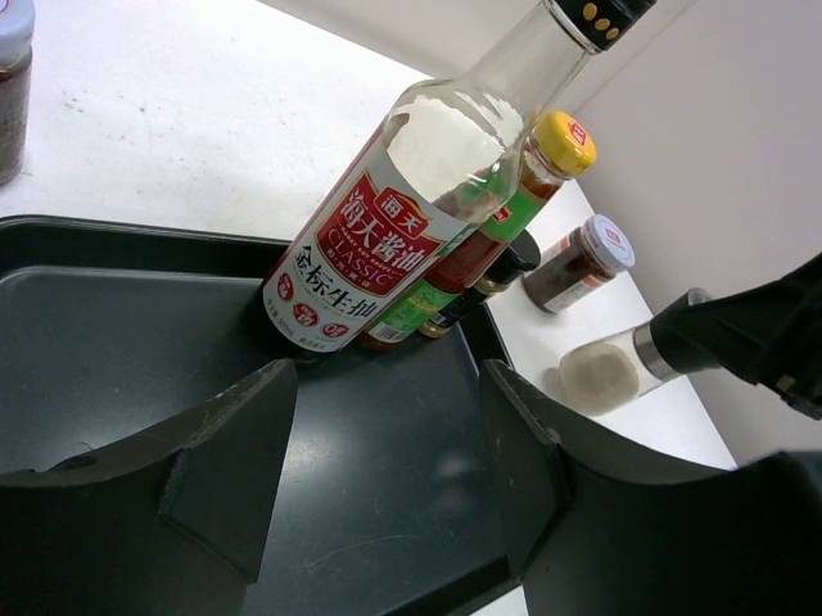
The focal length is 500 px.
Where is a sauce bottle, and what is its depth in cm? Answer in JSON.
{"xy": [558, 150], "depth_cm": 23.5}
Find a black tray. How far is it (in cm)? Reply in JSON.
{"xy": [123, 333], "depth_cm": 25.8}
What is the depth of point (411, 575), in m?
0.28
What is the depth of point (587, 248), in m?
0.47
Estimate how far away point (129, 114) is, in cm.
33.1
